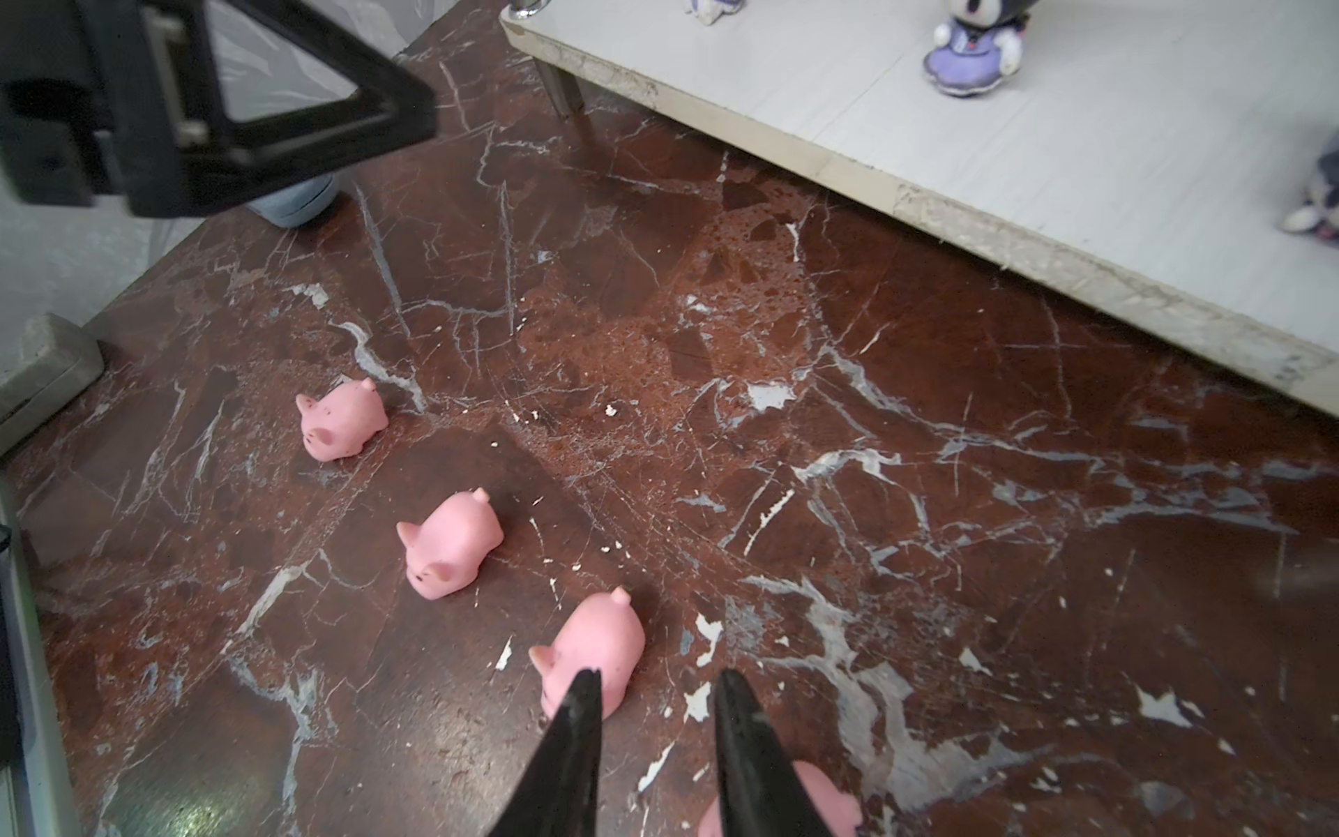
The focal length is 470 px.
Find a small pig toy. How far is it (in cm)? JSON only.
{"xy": [602, 637], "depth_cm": 17.0}
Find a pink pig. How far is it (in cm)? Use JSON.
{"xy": [341, 420], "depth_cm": 25.5}
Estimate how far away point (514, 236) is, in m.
0.321
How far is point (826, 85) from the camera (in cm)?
20.4
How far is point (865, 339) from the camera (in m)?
0.221
